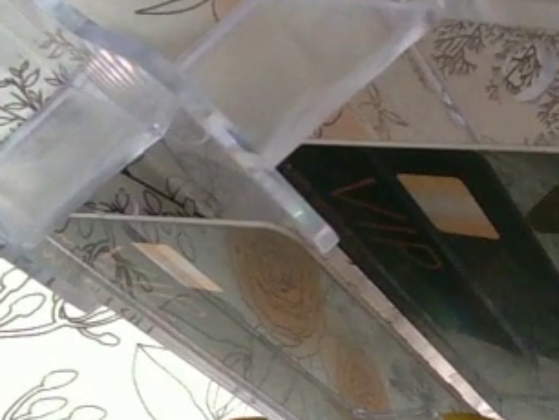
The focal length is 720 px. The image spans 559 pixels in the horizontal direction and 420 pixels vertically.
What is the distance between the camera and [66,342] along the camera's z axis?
4.74 inches

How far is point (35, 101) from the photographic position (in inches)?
4.02

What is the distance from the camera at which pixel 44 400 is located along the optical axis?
12.3cm

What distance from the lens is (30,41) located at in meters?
0.099

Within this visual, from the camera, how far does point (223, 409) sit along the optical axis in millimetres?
140

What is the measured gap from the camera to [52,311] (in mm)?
117

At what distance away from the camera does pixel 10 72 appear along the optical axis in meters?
0.099

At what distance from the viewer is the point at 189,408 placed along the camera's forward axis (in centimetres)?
13.6
